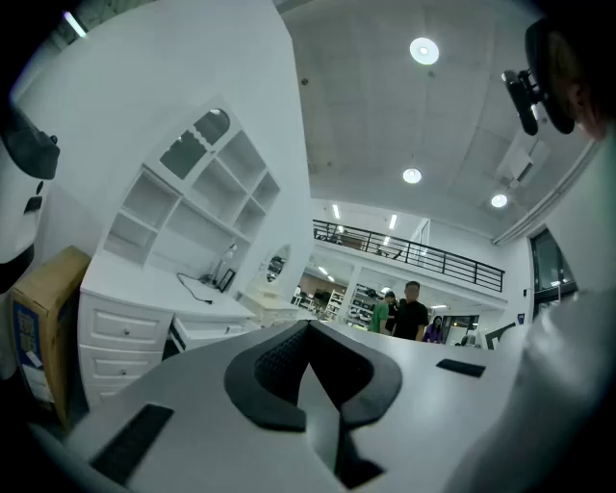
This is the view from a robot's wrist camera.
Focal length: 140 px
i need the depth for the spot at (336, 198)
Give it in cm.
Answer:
I'd estimate 595.0 cm.
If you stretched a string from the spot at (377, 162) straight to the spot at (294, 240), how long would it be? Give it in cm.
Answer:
Close to 437.9 cm.
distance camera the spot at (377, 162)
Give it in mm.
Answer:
4357 mm from the camera.
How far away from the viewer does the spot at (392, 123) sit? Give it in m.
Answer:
Maybe 3.136 m.
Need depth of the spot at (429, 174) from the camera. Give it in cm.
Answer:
The depth is 379.4 cm.
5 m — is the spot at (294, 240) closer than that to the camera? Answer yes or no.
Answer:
yes
